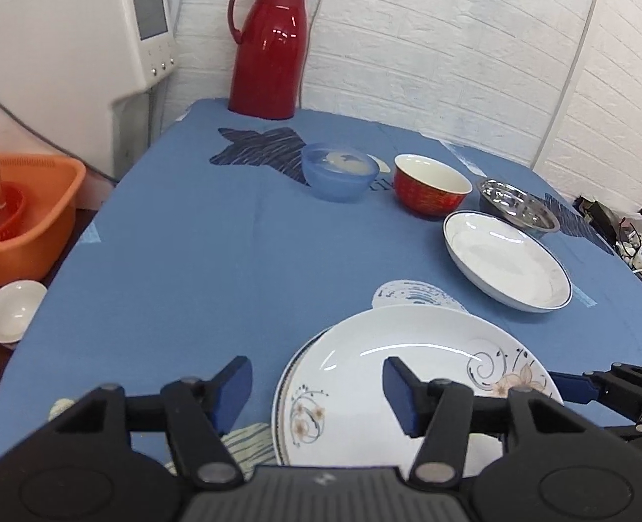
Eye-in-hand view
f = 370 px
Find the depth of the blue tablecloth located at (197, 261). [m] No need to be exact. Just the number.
0.32

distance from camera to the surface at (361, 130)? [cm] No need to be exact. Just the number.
74

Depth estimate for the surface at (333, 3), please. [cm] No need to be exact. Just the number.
65

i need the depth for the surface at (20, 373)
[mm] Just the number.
190

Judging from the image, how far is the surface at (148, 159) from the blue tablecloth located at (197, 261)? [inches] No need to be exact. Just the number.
9

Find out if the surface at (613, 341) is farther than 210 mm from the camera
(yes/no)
yes

